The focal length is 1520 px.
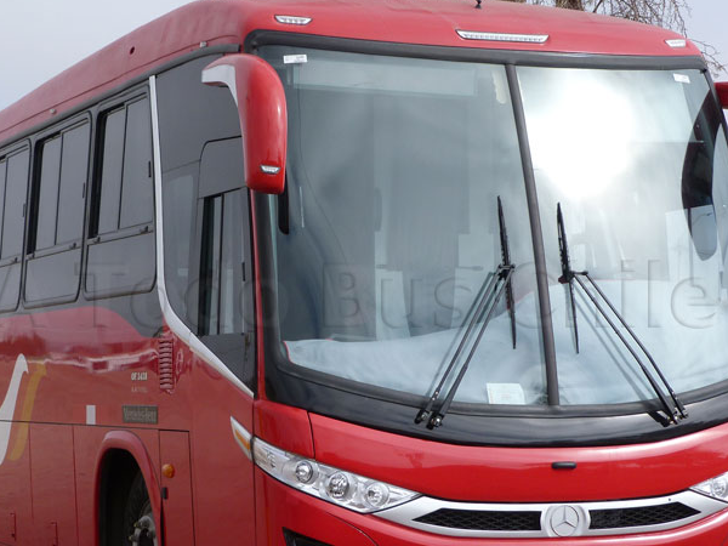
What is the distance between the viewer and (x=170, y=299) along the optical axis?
27.0 feet

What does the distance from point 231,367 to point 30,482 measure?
3.75 meters

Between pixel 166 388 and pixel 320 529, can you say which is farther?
pixel 166 388

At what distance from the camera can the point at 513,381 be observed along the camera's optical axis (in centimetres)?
709

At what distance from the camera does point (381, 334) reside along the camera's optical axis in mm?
7120

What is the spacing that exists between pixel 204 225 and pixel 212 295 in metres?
0.38

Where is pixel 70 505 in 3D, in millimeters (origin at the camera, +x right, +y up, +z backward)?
(-1878, -1489, -9696)

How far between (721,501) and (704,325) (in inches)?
34.3

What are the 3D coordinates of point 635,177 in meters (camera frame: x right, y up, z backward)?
(1.37, 0.48, -7.72)

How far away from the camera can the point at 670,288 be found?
7.55 meters

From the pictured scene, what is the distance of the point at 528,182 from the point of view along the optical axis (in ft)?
24.5

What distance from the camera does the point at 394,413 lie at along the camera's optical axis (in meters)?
6.93

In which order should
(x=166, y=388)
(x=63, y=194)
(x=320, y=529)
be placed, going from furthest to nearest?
1. (x=63, y=194)
2. (x=166, y=388)
3. (x=320, y=529)

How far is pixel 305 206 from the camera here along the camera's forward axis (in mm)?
7305

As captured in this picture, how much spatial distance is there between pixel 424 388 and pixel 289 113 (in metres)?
1.50

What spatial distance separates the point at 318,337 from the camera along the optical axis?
7.12 metres

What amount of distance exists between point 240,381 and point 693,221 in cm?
245

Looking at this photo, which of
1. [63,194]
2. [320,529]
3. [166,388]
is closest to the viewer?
[320,529]

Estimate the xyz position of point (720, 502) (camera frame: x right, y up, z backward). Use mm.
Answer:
(1697, -1096, -7250)

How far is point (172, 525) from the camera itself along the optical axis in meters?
8.14

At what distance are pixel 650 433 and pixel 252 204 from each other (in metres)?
2.18

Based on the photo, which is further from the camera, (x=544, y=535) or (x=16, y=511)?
(x=16, y=511)

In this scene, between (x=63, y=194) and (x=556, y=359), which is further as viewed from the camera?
(x=63, y=194)
